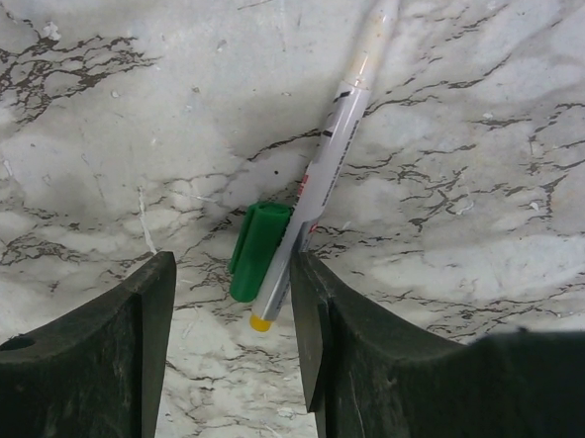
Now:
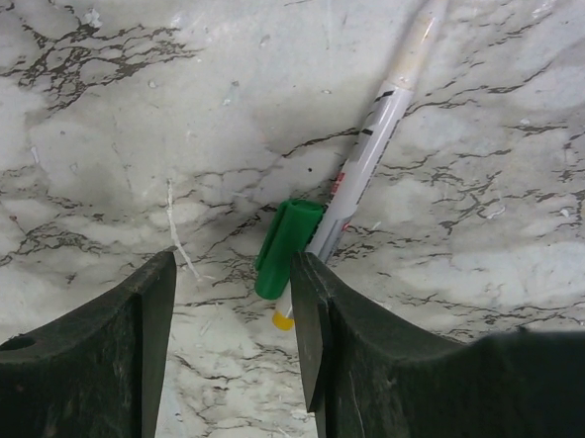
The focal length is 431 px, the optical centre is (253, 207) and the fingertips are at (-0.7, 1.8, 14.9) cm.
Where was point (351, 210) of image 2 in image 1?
[318, 211]
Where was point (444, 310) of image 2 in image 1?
[420, 307]
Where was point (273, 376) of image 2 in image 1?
[257, 375]
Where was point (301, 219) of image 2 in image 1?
[269, 222]
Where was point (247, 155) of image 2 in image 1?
[213, 160]
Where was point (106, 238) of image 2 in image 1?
[83, 247]
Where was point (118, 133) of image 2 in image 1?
[86, 144]
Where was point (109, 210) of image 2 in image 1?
[84, 219]
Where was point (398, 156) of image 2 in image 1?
[362, 156]
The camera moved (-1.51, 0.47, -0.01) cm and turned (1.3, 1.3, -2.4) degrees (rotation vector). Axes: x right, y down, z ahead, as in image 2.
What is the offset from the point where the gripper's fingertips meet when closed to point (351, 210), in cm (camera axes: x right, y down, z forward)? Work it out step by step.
In image 1: (318, 211)
Lens distortion: small
Without the rotation = (318, 211) rotated by (-1.3, -1.3, 2.4) degrees = (308, 223)
Parallax in x = 308 - 351 = -43 px
Pixels from centre = 308 - 253 = 55 px
Depth = (focal length × move right - pixels from centre × move ahead) / parallax = (431 × (-1.51) - 55 × (-0.01)) / (-43) = (-650.81 - (-0.55)) / (-43) = -650.26 / (-43) = 15.1 cm
Right of the camera = (x - centre x) × depth / focal length = (351 - 253) × 15.1 / 431 = 3.4 cm
Down from the camera = (y - centre y) × depth / focal length = (210 - 207) × 15.1 / 431 = 0.1 cm
From the fingertips = (right, down, depth) - fingertips = (3.4, 0.1, 15.1) - (-0.7, 1.8, 14.9) = (4.1, -1.7, 0.2) cm
Between the fingers? maybe
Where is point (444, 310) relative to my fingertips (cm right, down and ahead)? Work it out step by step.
In image 1: (420, 307)
Lens distortion: small
Without the rotation = (420, 307) rotated by (-1.3, -1.3, 2.4) degrees = (405, 323)
Parallax in x = 405 - 444 = -39 px
Pixels from centre = 405 - 253 = 152 px
Depth = (focal length × move right - pixels from centre × move ahead) / parallax = (431 × (-1.51) - 152 × (-0.01)) / (-39) = (-650.81 - (-1.52)) / (-39) = -649.29 / (-39) = 16.6 cm
Right of the camera = (x - centre x) × depth / focal length = (444 - 253) × 16.6 / 431 = 7.4 cm
Down from the camera = (y - centre y) × depth / focal length = (310 - 207) × 16.6 / 431 = 4.0 cm
From the fingertips = (right, down, depth) - fingertips = (7.4, 4.0, 16.6) - (-0.7, 1.8, 14.9) = (8.1, 2.2, 1.7) cm
Between the fingers? no
